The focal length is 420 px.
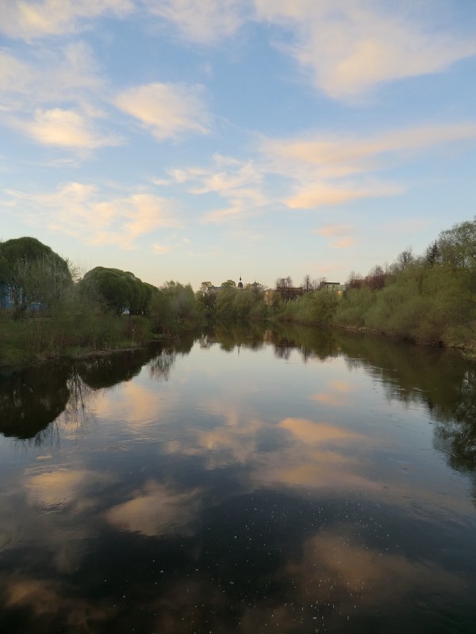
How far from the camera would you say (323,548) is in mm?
8195

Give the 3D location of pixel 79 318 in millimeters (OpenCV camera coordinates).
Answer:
(-12715, 96, 33438)

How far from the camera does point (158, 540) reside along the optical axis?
833 cm

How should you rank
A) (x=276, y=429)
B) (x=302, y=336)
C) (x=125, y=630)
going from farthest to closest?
(x=302, y=336), (x=276, y=429), (x=125, y=630)

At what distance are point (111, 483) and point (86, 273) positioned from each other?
45.8m

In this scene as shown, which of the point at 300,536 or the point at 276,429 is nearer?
the point at 300,536

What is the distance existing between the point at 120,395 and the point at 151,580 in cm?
1542

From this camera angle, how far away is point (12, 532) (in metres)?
8.54

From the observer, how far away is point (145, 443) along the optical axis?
46.3 ft

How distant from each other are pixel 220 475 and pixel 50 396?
12834mm

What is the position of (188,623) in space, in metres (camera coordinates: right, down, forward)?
(-0.74, 4.58, 6.22)

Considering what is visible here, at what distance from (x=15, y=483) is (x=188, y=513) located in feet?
16.3

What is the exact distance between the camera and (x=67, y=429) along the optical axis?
15875 millimetres

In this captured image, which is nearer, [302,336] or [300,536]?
[300,536]

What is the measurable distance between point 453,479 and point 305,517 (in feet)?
17.5

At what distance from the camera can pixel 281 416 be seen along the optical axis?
17.9 meters

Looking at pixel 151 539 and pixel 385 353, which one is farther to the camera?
pixel 385 353

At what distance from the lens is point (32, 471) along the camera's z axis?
11742mm

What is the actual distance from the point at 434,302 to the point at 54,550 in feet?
155

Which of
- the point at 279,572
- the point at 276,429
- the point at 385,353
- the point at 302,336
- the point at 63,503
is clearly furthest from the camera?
the point at 302,336

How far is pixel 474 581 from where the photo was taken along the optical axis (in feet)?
24.5

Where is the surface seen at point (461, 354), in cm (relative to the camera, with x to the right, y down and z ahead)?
(2205, 372, 4109)

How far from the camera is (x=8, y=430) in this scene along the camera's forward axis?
15.6m
